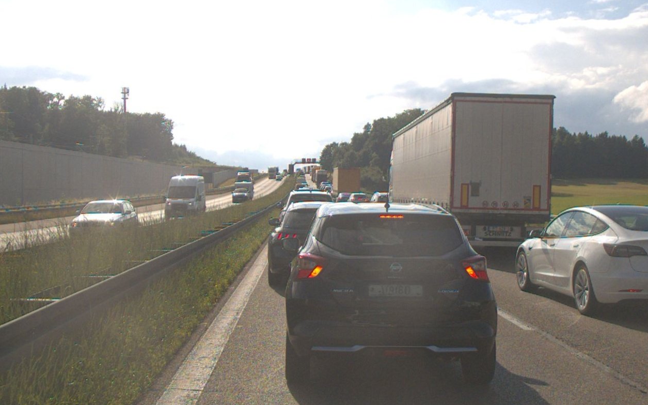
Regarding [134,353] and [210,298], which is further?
[210,298]

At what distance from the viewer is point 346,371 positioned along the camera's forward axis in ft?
22.5

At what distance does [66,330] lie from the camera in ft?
20.8

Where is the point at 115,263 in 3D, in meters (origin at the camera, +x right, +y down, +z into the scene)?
(-2.49, 0.70, 9.98)

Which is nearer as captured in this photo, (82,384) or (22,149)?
(82,384)

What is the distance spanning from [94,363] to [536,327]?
589cm

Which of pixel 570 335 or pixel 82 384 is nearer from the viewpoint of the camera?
pixel 82 384

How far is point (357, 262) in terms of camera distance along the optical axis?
21.9ft

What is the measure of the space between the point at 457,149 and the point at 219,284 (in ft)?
31.4

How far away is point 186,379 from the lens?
23.6 feet

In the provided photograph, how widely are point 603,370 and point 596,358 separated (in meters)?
0.59

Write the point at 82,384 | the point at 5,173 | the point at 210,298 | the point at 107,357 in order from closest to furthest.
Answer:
the point at 82,384
the point at 107,357
the point at 210,298
the point at 5,173

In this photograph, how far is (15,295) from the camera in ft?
19.3

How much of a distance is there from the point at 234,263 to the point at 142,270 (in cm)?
767

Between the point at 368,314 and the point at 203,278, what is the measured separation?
6409mm

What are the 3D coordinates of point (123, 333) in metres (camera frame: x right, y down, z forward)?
(-1.61, 1.00, 6.69)

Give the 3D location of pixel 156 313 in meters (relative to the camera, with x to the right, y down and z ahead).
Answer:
(-1.74, 1.10, 8.69)

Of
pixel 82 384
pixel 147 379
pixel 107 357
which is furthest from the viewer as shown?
pixel 147 379

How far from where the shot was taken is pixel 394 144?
34.1 meters

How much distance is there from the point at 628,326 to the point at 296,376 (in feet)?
18.3

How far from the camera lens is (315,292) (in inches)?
260

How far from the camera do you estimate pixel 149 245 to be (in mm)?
12204

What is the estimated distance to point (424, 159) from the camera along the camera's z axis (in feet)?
84.9
